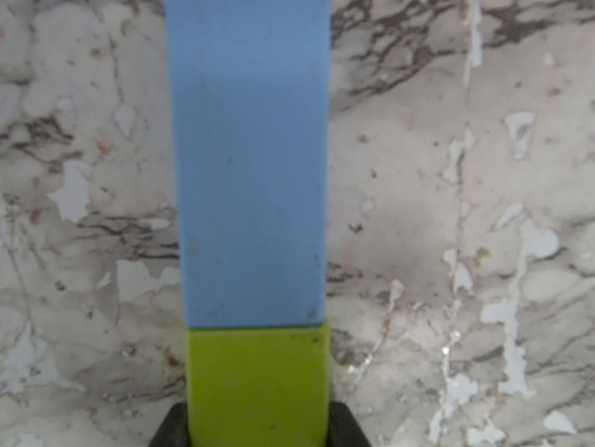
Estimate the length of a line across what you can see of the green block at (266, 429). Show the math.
Physical size ≈ 2.9 cm
Edges: (189, 429), (327, 429)
Size in the image = 327 − 189 = 138 px
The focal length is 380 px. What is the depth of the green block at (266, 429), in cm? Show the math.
Depth = focal length × physical size ÷ size in the image = 380 × 2.9 ÷ 138 = 8.0 cm
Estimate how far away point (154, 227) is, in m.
0.089
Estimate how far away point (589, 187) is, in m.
0.091
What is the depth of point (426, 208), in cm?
9.1
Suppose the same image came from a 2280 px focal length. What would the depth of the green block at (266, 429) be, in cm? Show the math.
Depth = focal length × physical size ÷ size in the image = 2280 × 2.9 ÷ 138 = 47.9 cm
